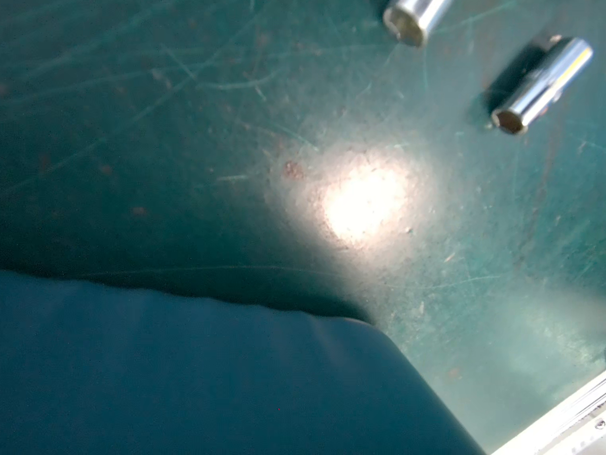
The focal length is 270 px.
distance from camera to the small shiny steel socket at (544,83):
8 cm
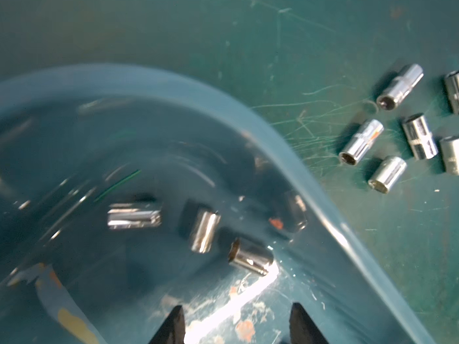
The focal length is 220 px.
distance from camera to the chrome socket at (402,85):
13 cm
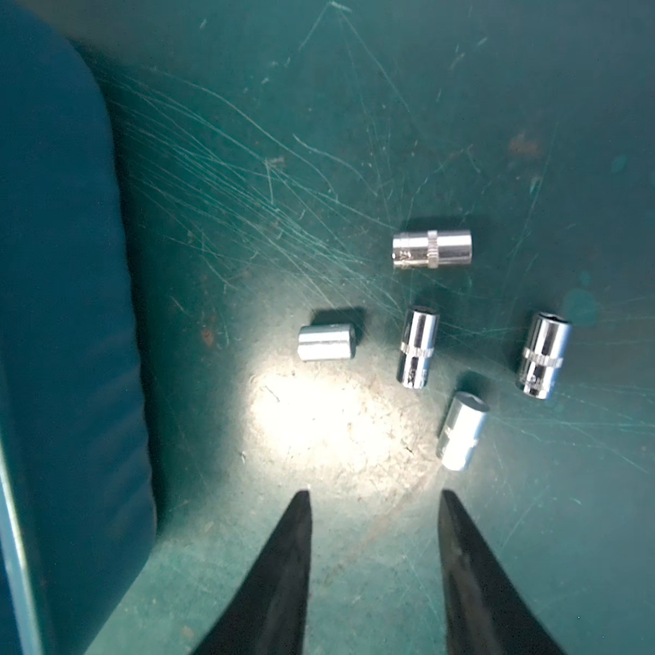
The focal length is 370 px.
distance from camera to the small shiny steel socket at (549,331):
12 cm
